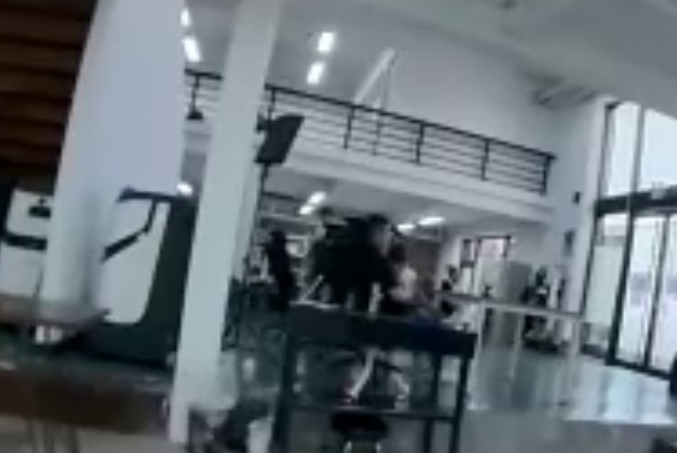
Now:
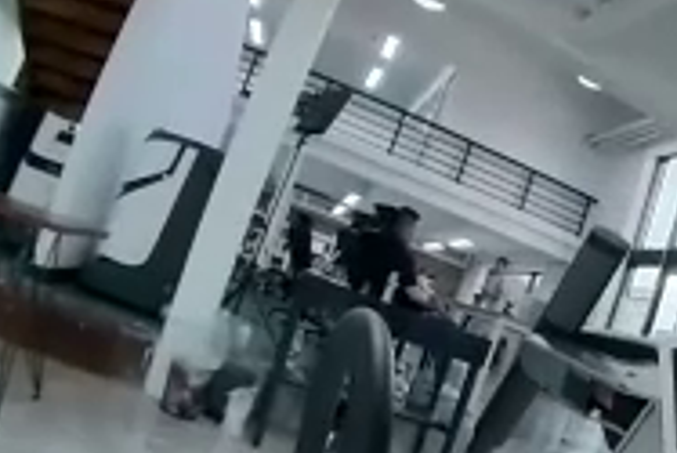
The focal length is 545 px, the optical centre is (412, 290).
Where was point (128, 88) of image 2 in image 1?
[90, 152]
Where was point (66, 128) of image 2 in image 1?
[38, 202]
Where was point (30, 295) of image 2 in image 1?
[44, 373]
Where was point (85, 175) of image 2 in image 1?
[68, 247]
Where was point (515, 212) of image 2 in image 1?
[478, 182]
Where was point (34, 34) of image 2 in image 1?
out of view
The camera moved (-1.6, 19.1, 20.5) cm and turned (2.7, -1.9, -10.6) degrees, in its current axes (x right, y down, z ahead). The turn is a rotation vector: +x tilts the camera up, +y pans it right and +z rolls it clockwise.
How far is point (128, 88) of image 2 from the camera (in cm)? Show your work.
Match in image 1: (90, 152)
Lens distortion: too large to triangulate
Depth ≈ 289.6 cm
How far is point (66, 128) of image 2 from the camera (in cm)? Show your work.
Match in image 1: (38, 202)
Lens distortion: too large to triangulate
Depth ≈ 326.7 cm
